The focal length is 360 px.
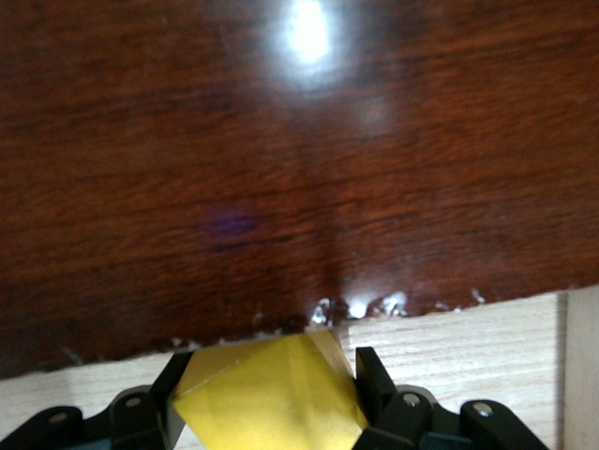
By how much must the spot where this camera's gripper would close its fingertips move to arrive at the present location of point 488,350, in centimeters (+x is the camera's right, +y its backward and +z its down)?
(10.3, -1.5, 0.2)

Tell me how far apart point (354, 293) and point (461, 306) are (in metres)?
0.024

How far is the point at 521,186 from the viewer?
0.253ft

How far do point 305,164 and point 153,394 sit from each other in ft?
0.309

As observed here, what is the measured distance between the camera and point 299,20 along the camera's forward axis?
0.070 meters

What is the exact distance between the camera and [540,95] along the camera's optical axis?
76 millimetres

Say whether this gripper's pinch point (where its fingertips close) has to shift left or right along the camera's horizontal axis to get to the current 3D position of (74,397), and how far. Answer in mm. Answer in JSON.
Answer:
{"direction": "left", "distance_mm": 91}

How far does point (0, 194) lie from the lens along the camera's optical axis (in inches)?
2.68

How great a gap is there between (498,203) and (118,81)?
81 millimetres

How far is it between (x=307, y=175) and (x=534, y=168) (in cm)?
4.9

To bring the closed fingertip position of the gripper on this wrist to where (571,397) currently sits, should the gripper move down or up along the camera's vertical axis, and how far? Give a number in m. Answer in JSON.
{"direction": "down", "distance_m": 0.027}

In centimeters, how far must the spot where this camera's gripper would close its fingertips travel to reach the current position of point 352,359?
3.6

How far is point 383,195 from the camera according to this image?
0.245 feet

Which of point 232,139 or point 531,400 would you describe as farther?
point 531,400

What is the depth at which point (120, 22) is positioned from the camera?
0.220 feet

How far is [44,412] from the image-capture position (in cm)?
10.2

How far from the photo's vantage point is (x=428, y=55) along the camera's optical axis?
0.073 metres

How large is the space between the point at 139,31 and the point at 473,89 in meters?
0.067

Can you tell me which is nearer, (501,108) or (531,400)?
(501,108)

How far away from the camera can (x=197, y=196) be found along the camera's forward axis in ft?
0.233

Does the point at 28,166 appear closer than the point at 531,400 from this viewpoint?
Yes

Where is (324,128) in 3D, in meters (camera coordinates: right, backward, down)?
(0.004, -0.072, -0.019)

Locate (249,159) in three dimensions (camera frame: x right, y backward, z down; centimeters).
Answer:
(-1.0, -7.2, -1.3)

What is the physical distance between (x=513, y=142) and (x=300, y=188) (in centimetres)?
4.6

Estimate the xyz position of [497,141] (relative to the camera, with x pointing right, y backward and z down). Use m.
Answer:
(0.041, -0.076, -0.018)
